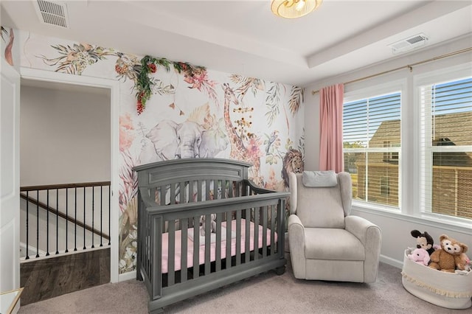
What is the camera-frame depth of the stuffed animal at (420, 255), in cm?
210.8
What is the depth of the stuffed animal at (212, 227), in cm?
257.0
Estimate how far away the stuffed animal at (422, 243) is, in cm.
215.0
